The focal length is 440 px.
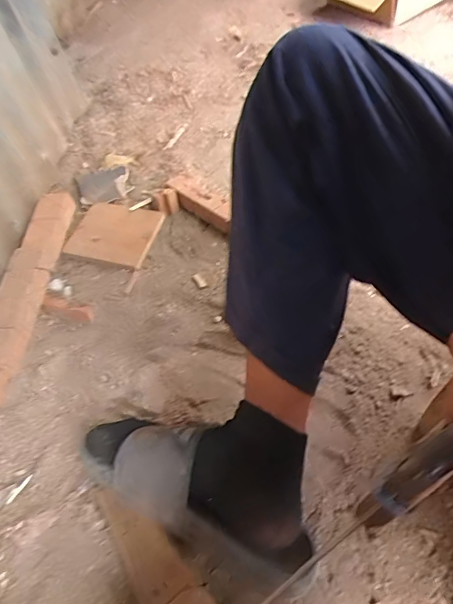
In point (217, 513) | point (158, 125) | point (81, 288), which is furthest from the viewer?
point (158, 125)

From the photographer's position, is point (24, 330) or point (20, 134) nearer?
point (24, 330)

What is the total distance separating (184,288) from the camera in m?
0.686

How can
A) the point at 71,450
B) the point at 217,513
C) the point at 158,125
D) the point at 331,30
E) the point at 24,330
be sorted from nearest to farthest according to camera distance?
the point at 331,30 < the point at 217,513 < the point at 71,450 < the point at 24,330 < the point at 158,125

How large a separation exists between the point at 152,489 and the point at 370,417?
26.3 centimetres

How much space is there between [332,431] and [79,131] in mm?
781

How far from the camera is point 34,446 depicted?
54.3 cm

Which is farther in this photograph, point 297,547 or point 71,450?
point 71,450

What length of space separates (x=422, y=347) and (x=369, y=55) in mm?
361

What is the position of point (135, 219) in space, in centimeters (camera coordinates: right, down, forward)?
(-16.0, -14.5, 76.8)

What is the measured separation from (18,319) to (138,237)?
23.3 centimetres

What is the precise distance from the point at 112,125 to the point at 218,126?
0.762ft

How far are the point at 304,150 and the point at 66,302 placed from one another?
0.445 meters

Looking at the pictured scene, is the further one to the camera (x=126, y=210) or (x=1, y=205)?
(x=126, y=210)

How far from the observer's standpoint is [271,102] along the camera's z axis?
38.9 cm

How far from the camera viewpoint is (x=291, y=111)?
378 millimetres

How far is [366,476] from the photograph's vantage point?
478 millimetres

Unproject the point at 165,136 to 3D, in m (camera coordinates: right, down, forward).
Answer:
(-0.128, -0.347, 0.913)

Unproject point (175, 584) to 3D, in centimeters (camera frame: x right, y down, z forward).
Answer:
(-4.9, 27.1, 41.9)

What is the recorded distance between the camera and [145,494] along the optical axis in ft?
1.388

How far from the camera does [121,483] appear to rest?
1.396 feet

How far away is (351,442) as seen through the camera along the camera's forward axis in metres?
0.504

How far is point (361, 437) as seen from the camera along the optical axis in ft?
1.658
